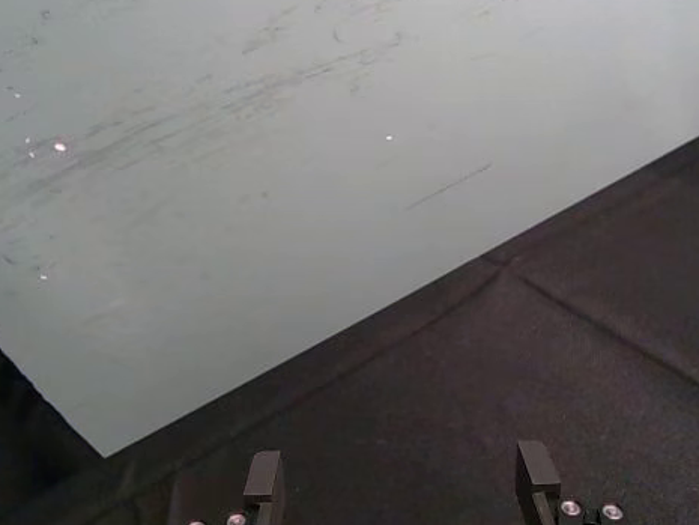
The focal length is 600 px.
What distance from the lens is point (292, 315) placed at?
69.9 cm

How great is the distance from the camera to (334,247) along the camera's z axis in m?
0.687

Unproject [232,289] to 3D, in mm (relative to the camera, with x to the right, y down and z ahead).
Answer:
(-132, 30, 684)

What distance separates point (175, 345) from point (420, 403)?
1.208ft

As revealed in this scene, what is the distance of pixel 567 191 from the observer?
0.713 metres

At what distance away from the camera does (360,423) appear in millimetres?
429

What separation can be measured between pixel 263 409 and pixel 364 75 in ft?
1.193

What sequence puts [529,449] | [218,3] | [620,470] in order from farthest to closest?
[218,3] → [620,470] → [529,449]

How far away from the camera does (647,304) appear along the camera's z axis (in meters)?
0.400

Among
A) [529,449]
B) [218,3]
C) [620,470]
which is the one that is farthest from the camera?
[218,3]

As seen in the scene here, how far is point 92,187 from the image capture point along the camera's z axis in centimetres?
63.9

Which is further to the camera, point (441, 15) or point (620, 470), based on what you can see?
point (441, 15)

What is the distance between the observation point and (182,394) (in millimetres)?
706

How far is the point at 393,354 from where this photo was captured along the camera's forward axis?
1.600 ft

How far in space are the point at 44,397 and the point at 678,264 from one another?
64.4 centimetres

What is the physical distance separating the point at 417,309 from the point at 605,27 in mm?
413

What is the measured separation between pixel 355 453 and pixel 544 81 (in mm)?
483

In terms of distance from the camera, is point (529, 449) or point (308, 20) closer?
point (529, 449)

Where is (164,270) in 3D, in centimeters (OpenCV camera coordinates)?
(-20.3, 0.8, 66.9)

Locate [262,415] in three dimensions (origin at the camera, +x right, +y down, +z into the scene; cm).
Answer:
(-7.0, 12.4, 49.0)

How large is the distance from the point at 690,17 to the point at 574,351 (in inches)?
20.68

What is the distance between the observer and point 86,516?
0.480 metres
